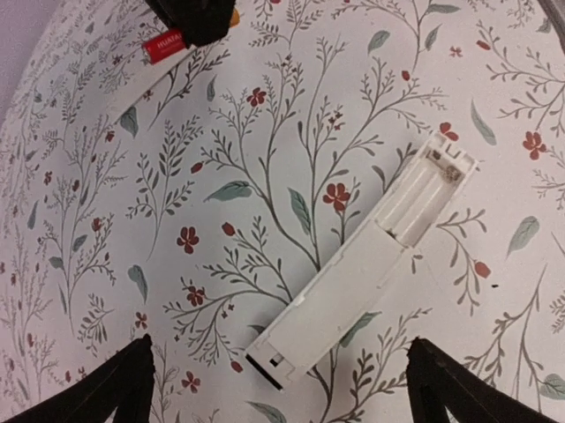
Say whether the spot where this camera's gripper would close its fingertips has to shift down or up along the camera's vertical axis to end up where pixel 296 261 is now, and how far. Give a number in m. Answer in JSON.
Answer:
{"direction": "up", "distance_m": 0.022}

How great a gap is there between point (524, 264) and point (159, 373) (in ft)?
0.769

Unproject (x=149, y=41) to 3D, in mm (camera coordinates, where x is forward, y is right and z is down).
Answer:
(94, -49, -62)

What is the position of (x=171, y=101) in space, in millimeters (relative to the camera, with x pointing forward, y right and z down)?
(216, -85, -83)

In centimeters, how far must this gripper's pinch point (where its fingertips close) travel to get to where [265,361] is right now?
4.7

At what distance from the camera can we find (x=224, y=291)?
0.171 meters

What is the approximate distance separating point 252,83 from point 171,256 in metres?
0.129

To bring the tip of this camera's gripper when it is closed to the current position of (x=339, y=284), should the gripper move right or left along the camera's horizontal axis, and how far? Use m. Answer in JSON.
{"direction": "right", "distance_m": 0.027}

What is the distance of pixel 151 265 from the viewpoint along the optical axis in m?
0.188

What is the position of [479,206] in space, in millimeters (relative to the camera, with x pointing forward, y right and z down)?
(141, 110, 0)

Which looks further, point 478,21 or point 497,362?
point 478,21

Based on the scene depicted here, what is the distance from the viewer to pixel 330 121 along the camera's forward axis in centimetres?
17.6

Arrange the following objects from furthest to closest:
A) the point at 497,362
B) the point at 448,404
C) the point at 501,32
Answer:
the point at 501,32 → the point at 497,362 → the point at 448,404

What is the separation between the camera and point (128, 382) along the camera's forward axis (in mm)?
74

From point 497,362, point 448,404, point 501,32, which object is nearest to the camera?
point 448,404

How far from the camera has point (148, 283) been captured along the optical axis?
18.6 cm

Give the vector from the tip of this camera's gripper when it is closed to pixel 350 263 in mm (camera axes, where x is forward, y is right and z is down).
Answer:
(40, 32, -26)

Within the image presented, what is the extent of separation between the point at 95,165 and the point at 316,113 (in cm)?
19.0

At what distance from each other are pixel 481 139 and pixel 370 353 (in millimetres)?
137

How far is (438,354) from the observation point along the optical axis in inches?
3.03

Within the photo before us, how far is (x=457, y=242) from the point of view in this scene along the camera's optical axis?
14.1 cm

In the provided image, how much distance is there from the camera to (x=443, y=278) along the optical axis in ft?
0.457

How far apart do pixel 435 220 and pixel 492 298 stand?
0.182 ft

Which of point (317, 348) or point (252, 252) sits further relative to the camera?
point (252, 252)

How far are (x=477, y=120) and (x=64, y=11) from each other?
62.1 cm

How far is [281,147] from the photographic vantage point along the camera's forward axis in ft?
0.593

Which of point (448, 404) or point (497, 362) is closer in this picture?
point (448, 404)
